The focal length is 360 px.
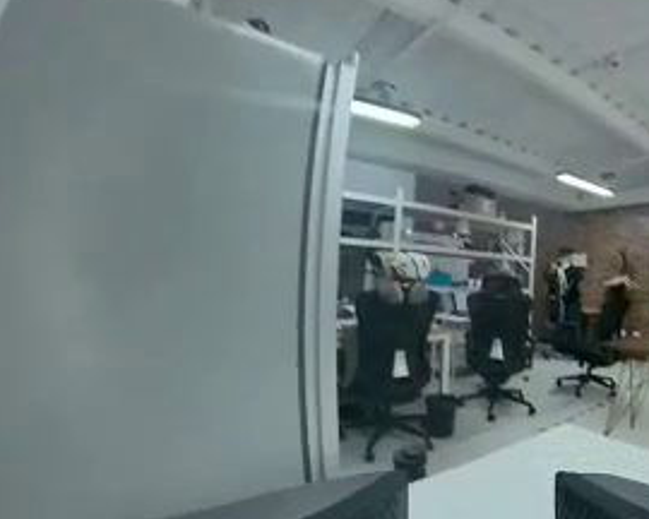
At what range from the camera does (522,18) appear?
1973 millimetres

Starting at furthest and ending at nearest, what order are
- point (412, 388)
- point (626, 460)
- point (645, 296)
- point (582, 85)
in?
1. point (645, 296)
2. point (582, 85)
3. point (412, 388)
4. point (626, 460)

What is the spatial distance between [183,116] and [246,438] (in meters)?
0.464

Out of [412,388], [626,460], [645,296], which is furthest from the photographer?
[645,296]

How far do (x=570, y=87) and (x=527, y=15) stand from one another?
0.842m

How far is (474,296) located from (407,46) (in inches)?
75.76

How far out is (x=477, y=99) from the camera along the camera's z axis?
3.225 m

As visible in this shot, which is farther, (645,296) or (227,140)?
(645,296)

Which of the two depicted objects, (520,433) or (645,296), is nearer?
(520,433)

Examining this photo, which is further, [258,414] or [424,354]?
[424,354]

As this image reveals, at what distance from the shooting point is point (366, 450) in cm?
206.0

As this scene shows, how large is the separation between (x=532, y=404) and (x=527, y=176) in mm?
3252

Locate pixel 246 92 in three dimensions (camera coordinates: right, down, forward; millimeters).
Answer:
(-129, -248, 567)

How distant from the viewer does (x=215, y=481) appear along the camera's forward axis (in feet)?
1.719

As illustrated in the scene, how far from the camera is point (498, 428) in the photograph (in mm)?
2271

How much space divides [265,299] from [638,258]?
5.045 m

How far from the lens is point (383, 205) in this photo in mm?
3615

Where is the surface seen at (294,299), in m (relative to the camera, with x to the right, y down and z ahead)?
(-0.048, 0.061, 0.598)

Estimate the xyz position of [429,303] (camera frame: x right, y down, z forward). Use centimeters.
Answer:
(58.9, 25.8, 205.2)

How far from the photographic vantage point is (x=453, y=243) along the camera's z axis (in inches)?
153.59

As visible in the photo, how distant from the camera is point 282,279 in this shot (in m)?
0.590

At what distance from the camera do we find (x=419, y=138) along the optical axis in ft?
14.006

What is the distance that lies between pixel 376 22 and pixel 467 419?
308.7 cm
